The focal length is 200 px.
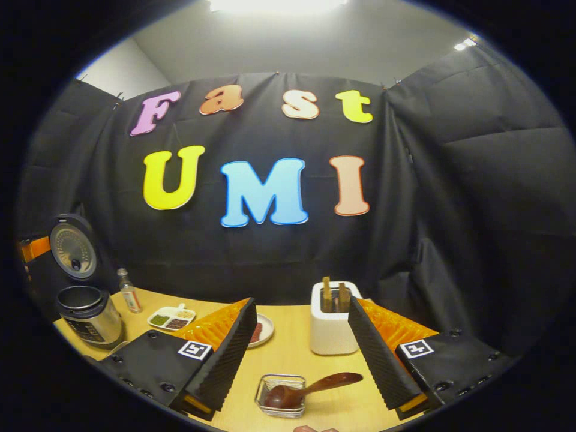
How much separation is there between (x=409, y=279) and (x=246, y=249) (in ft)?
2.437

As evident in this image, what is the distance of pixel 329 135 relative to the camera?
82.6cm

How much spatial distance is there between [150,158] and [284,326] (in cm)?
96.2

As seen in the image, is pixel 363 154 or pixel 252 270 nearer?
pixel 252 270

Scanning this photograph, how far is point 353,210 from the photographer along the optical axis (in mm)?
800

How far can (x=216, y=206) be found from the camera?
73.6 centimetres

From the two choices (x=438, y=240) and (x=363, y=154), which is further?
(x=363, y=154)

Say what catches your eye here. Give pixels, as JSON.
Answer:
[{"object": "wooden spoon", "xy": [307, 389]}]

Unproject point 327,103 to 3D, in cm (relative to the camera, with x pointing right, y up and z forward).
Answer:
(20.0, 68.8, 85.2)

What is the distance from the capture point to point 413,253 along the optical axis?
735 mm

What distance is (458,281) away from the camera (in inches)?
18.59

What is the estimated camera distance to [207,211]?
0.730m

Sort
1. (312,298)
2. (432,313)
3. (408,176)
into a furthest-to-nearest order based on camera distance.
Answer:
(408,176) > (432,313) > (312,298)

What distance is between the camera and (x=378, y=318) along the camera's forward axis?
3.78 inches

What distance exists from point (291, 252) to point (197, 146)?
665 mm

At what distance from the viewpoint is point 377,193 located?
0.826m

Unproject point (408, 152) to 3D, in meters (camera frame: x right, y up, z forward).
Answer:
(0.615, 0.380, 0.804)

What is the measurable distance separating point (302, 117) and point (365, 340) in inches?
38.18
